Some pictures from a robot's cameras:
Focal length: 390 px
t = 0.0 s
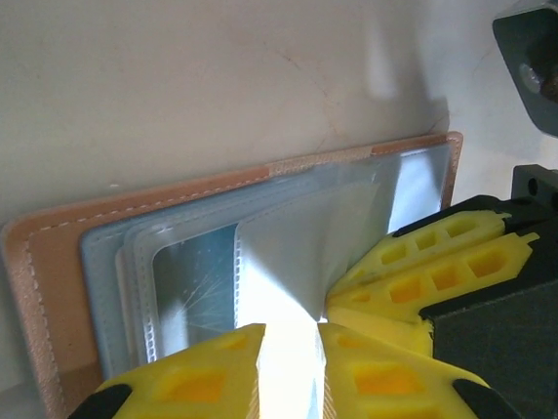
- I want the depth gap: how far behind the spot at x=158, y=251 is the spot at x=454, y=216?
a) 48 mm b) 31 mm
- a
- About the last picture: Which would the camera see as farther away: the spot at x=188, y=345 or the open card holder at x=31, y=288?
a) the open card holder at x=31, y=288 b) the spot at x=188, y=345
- b
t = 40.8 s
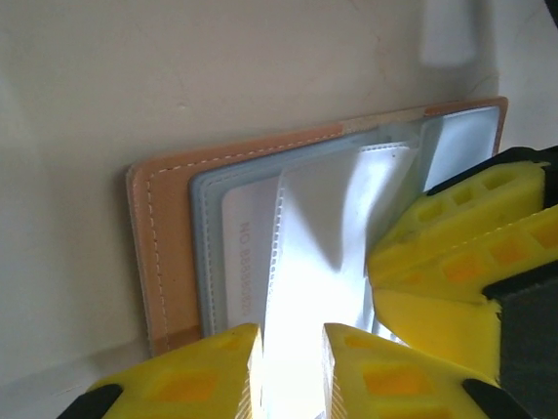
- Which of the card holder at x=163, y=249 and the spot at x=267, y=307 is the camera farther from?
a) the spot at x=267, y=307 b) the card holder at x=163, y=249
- a
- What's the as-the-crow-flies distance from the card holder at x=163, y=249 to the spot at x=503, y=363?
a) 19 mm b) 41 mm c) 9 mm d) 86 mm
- d
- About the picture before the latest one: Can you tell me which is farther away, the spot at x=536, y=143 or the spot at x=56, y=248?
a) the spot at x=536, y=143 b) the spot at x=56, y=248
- a
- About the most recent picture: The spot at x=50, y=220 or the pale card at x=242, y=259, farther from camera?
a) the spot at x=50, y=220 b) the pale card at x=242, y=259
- b
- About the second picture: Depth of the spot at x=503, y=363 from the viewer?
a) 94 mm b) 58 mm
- a
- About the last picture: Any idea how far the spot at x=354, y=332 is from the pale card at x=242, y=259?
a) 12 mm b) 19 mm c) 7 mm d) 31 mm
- d
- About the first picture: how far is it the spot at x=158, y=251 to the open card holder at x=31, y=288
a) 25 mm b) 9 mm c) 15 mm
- a
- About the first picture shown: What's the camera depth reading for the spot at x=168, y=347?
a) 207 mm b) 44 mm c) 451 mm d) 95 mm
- d
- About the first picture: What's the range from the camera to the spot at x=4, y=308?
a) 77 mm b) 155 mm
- a
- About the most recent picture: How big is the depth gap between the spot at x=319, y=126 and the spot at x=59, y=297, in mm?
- 24 mm.
